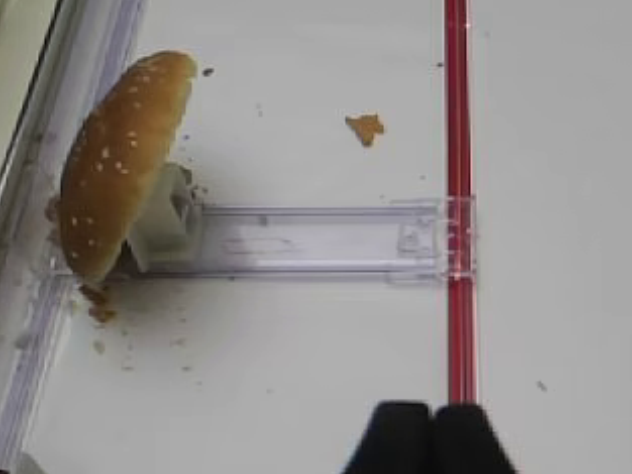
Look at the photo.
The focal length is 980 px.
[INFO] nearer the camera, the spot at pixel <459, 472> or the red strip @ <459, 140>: the spot at pixel <459, 472>
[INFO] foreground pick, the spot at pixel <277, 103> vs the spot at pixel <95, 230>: the spot at pixel <95, 230>
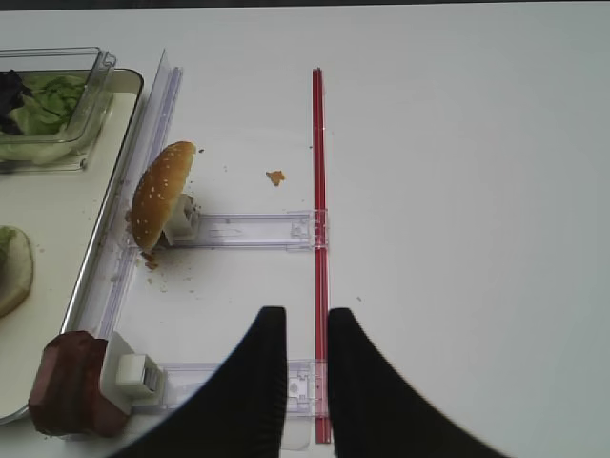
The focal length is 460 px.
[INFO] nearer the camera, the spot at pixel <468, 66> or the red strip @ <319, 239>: the red strip @ <319, 239>
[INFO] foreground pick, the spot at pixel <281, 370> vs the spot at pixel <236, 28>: the spot at pixel <281, 370>
